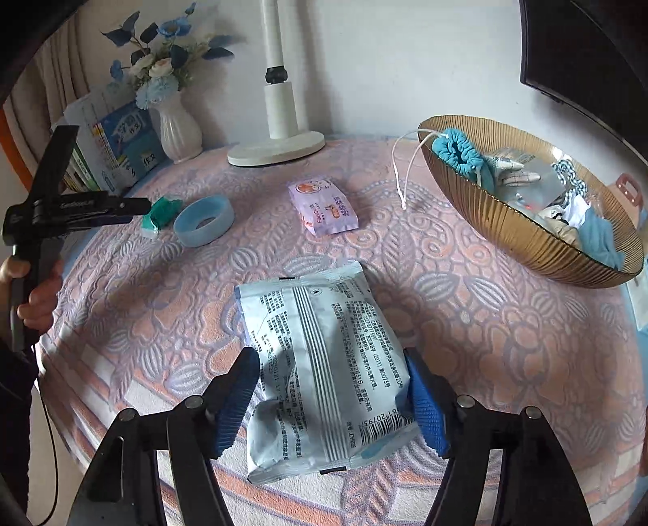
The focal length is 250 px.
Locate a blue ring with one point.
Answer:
(205, 221)

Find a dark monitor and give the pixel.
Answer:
[583,61]

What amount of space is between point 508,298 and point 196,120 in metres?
0.63

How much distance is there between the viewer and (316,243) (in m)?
0.20

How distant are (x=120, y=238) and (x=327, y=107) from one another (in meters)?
0.40

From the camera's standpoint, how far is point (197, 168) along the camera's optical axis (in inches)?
13.76

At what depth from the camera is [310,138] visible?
340 mm

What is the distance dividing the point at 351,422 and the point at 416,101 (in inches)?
17.68

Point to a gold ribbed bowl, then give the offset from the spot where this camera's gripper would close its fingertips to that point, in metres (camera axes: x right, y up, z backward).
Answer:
[506,231], offset (0.110, 0.070, 0.008)

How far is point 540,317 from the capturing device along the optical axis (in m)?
0.14

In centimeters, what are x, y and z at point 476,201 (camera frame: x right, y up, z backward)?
(9.4, 5.3, -12.9)

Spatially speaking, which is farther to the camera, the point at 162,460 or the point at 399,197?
the point at 399,197

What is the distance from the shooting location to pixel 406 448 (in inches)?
4.16

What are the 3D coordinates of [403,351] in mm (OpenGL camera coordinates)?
(36, -31, -111)

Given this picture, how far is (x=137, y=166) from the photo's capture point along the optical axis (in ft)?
1.43

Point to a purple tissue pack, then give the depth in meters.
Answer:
(324, 208), 0.202 meters

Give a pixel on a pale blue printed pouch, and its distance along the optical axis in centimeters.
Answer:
(324, 364), 10.2 centimeters

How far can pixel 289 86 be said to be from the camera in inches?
11.76

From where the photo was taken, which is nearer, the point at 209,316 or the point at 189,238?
the point at 209,316

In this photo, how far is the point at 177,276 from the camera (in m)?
0.20

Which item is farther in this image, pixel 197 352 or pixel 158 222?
pixel 158 222

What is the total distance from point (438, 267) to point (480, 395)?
99 mm
